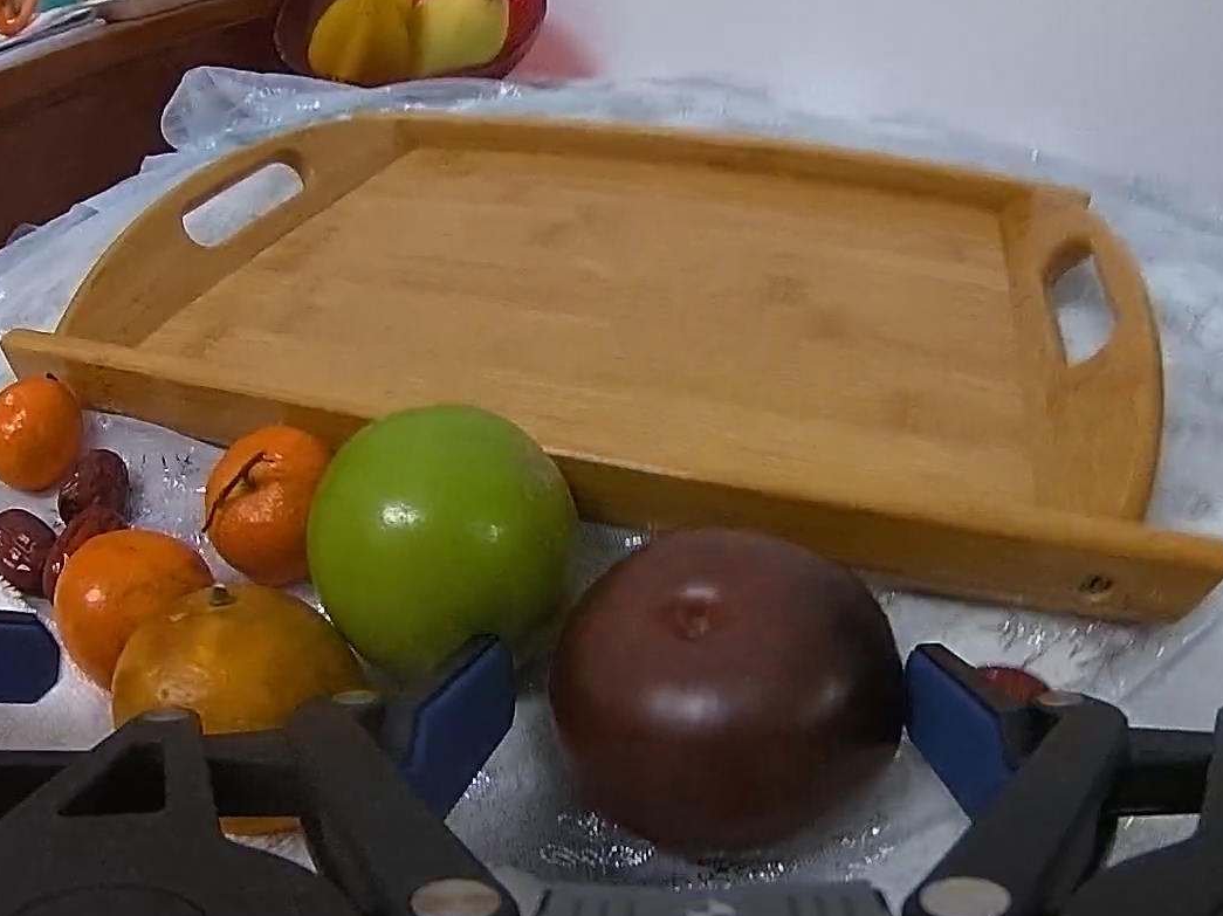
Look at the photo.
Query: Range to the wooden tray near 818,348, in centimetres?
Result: The wooden tray near 818,348 sits about 27.3cm away.
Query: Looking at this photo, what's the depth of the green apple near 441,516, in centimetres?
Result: Roughly 15.4cm.
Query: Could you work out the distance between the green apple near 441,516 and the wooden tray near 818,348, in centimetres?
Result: About 15.2cm apart.
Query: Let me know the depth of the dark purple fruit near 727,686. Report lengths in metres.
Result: Maybe 0.119m.
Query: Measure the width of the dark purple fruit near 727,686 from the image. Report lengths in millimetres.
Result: Maybe 53mm.
